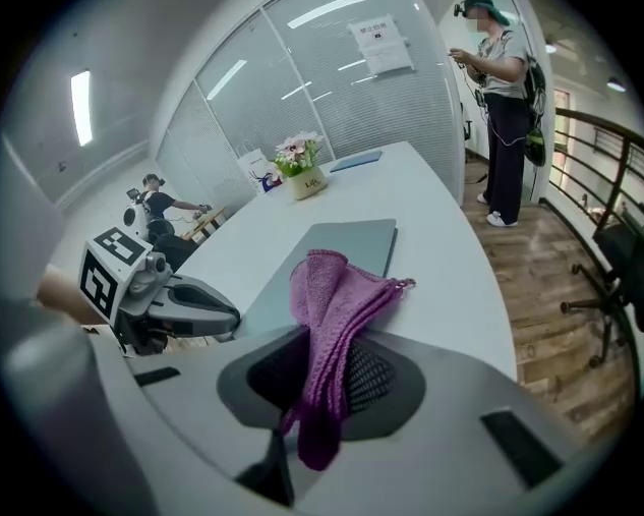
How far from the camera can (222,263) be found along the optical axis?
37.1cm

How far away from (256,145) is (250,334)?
1909 mm

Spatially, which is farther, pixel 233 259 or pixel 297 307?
pixel 233 259

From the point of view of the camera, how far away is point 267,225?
1.418ft

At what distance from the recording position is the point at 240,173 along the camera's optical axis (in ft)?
5.66

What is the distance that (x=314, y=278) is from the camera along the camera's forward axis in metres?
0.11

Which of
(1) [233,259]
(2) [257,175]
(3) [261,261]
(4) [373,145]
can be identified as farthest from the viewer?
(4) [373,145]

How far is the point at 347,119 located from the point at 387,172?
3.636 ft

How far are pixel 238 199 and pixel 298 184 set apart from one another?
2.09 metres

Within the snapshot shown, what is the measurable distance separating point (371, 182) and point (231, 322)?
1.338 ft

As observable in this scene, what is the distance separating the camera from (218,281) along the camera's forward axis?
0.995 ft

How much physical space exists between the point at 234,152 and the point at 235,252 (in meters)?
1.90

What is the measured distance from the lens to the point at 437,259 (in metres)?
0.14

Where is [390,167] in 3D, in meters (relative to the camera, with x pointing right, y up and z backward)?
(0.203, 0.270, -0.394)

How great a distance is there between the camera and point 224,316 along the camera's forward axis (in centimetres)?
16.6

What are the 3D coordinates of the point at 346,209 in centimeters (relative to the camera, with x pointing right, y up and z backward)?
(5.0, 9.9, -30.0)

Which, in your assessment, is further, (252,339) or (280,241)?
(280,241)

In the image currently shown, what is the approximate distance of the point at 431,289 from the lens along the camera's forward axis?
0.12m

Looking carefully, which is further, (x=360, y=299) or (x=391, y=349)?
(x=360, y=299)

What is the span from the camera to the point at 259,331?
0.16 metres

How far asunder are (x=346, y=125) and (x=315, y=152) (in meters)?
1.02

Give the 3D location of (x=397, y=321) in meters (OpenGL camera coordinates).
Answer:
(0.063, -0.053, -0.116)

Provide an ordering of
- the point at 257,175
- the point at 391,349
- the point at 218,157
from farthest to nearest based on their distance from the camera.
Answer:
1. the point at 218,157
2. the point at 257,175
3. the point at 391,349
